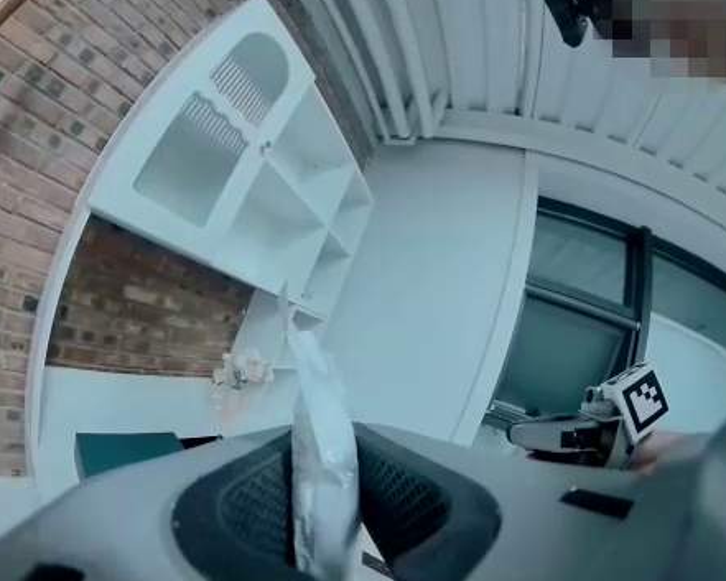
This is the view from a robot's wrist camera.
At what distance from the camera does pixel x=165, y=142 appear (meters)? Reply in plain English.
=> In camera coordinates, pixel x=165, y=142 has a depth of 0.347 m.
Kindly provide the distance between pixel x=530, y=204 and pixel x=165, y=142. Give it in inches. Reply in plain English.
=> The segment joining pixel x=530, y=204 and pixel x=165, y=142 has a length of 67.9 in.
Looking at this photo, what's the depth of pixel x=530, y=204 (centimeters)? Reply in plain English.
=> Pixel x=530, y=204 lies at roughly 135.3 cm from the camera.
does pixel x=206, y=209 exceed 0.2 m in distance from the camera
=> yes
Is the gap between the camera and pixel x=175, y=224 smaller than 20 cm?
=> no
